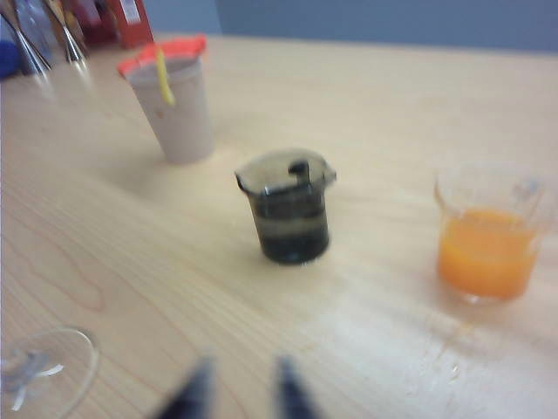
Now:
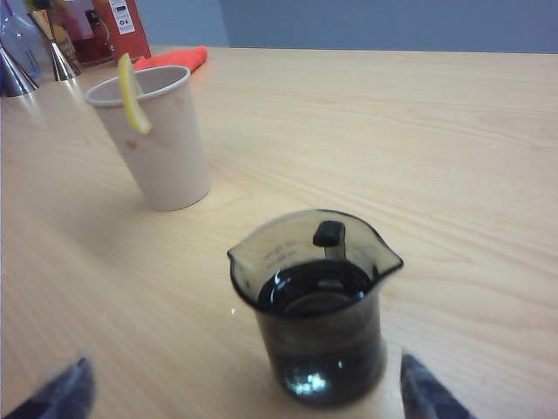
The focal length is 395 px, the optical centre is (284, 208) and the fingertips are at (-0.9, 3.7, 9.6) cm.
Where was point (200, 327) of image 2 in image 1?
[213, 231]
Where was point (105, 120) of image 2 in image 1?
[138, 95]
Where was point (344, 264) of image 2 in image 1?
[308, 184]
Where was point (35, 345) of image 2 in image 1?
[99, 244]
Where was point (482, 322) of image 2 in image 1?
[394, 222]
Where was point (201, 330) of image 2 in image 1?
[214, 232]
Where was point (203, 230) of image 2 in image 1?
[211, 176]
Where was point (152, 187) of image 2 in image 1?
[173, 146]
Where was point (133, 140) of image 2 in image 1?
[161, 111]
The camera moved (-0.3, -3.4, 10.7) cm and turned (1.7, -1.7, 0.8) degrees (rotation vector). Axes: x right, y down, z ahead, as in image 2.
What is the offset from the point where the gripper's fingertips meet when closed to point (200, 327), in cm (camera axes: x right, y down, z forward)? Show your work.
In image 1: (213, 231)
Lens distortion: small
Corrected for the turn = (213, 231) rotated by (-1.7, 1.7, -0.8) degrees = (225, 244)
Parallax in y = 244 - 327 = -83 px
Pixels from centre = 244 - 208 = 36 px
Depth = (focal length * move down - pixels from centre * move ahead) / parallax = (395 * (-3.4) - 36 * 10.7) / (-83) = (-1343 - 385.2) / (-83) = -1728.2 / (-83) = 20.8 cm
Right of the camera = (x - centre x) * depth / focal length = (200 - 284) * 20.8 / 395 = -4.4 cm
Down from the camera = (y - centre y) * depth / focal length = (327 - 208) * 20.8 / 395 = 6.3 cm
Offset = (right, down, depth) - fingertips = (-4.4, 6.3, 20.8) - (-0.9, 3.7, 9.6) = (-3.5, 2.6, 11.2) cm
Between the fingers? no
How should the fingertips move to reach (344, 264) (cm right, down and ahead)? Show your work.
In image 1: (308, 184)
Lens distortion: small
Corrected for the turn = (308, 184) rotated by (-1.7, 1.7, -0.8) degrees = (319, 195)
Parallax in y = 195 - 264 = -69 px
Pixels from centre = 195 - 208 = -13 px
Depth = (focal length * move down - pixels from centre * move ahead) / parallax = (395 * (-3.4) - (-13) * 10.7) / (-69) = (-1343 - (-139.1)) / (-69) = -1203.9 / (-69) = 17.4 cm
Right of the camera = (x - centre x) * depth / focal length = (344 - 284) * 17.4 / 395 = 2.6 cm
Down from the camera = (y - centre y) * depth / focal length = (264 - 208) * 17.4 / 395 = 2.5 cm
Offset = (right, down, depth) - fingertips = (2.6, 2.5, 17.4) - (-0.9, 3.7, 9.6) = (3.5, -1.2, 7.8) cm
Between the fingers? no
